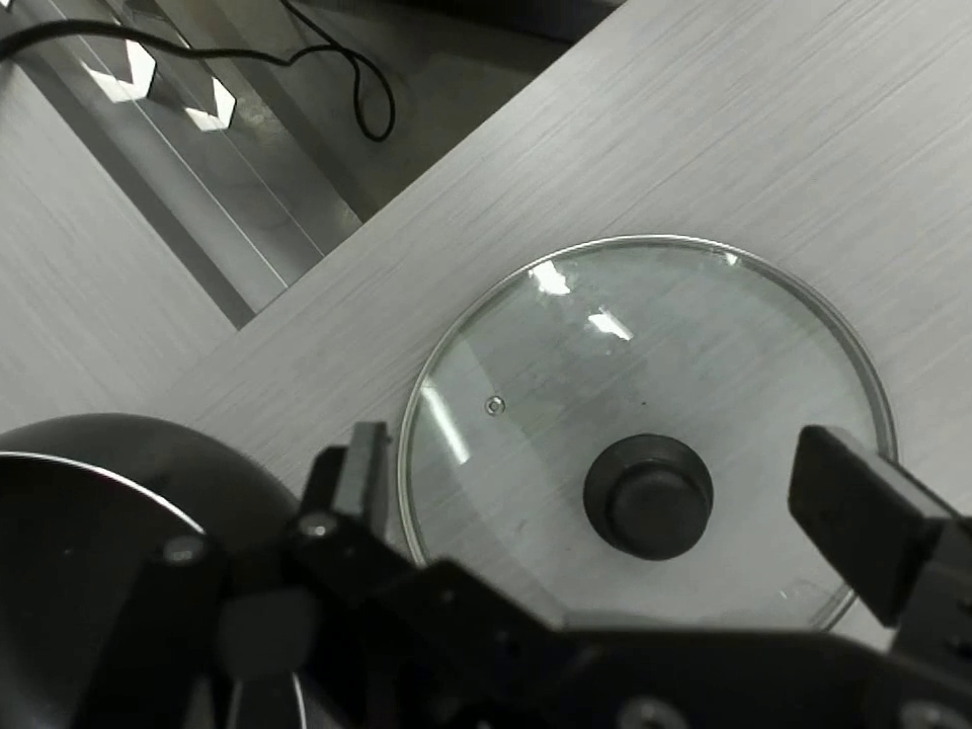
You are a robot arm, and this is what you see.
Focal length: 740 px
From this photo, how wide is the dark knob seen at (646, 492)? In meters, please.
My estimate is 0.057 m.

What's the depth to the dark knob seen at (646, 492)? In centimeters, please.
The dark knob seen at (646, 492) sits about 33.2 cm away.

